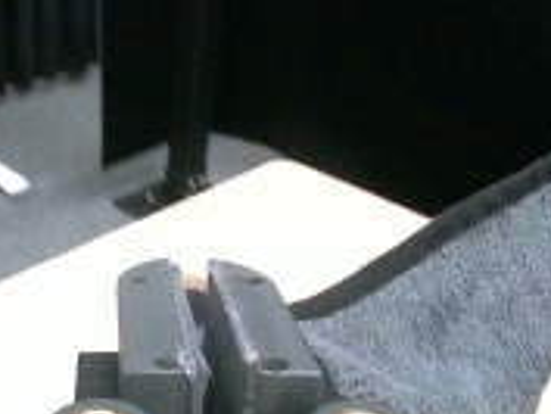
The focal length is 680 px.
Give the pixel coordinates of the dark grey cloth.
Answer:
(493, 319)

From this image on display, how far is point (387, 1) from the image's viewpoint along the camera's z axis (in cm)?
111.3

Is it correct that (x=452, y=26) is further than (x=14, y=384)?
Yes

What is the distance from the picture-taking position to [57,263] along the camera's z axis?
1.699ft

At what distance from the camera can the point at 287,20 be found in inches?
52.01

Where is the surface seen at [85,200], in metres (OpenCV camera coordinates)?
(-0.569, -0.022, 1.977)

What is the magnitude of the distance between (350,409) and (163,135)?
1.709 metres

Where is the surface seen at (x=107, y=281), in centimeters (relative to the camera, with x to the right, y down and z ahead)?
(-12.9, 5.7, 50.7)

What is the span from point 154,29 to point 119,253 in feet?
3.831

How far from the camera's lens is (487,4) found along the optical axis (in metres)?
0.974

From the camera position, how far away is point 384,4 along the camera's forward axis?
3.665 ft

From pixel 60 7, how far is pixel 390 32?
197.3 cm

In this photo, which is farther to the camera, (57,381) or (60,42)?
(60,42)

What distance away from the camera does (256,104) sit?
4.776 feet

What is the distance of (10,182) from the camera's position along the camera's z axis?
197.2cm

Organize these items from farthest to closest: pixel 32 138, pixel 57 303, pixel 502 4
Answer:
pixel 32 138 → pixel 502 4 → pixel 57 303

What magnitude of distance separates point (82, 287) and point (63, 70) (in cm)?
255.8

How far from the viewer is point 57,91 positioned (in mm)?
2698
